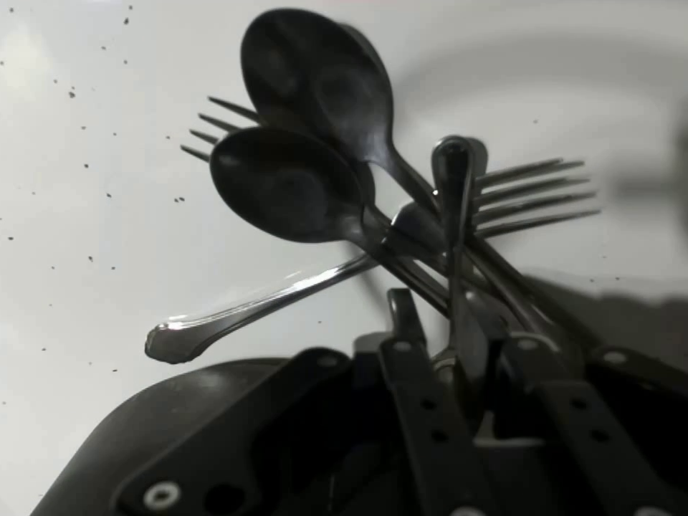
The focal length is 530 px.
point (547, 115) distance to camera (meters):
0.176
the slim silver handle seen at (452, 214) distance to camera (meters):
0.187
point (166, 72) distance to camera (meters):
0.180
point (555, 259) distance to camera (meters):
0.197
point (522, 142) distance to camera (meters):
0.181
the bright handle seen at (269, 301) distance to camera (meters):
0.214
